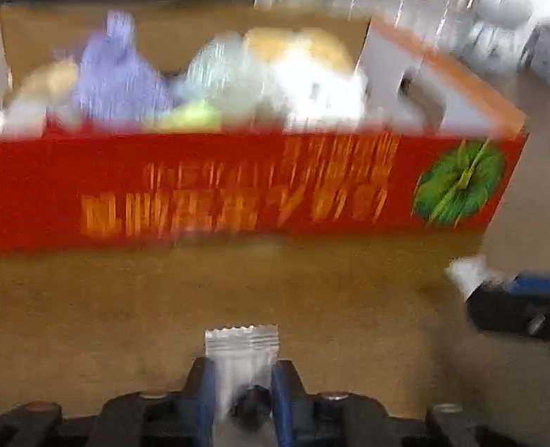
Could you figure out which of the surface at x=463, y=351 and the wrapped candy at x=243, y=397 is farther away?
The surface at x=463, y=351.
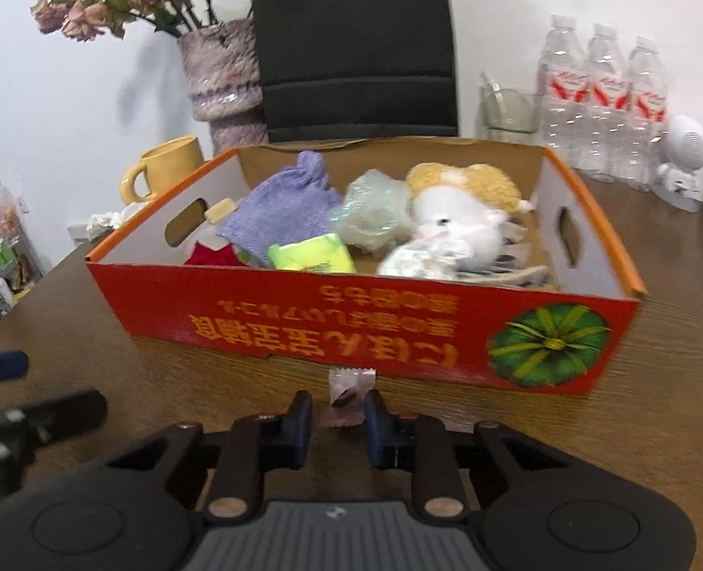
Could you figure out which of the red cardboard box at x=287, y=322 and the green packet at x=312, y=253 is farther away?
The green packet.
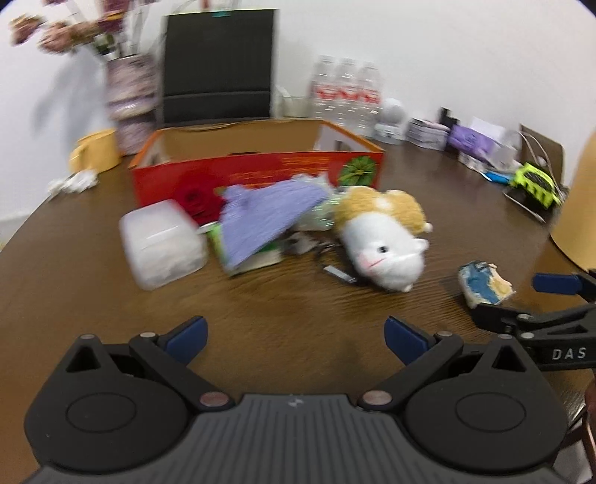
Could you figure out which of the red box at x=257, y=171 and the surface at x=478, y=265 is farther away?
The red box at x=257, y=171.
